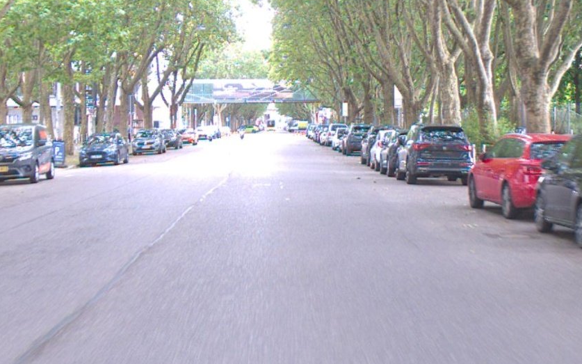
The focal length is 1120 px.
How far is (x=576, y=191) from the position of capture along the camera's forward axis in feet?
49.9

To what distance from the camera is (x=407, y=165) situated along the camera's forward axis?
106 ft

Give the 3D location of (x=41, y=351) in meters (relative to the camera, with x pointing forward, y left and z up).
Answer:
(7.90, 1.73, -1.12)

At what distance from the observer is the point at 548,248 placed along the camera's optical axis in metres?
14.5

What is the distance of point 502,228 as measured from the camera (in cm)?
1737

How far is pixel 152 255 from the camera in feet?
45.2

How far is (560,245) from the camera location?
586 inches

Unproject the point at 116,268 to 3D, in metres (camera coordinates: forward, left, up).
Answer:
(12.58, 1.94, -0.91)

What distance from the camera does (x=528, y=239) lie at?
15551 millimetres

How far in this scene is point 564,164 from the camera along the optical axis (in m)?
16.3

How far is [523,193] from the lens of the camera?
62.5ft

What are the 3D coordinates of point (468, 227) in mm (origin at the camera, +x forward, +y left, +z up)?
(17427, -2753, -677)
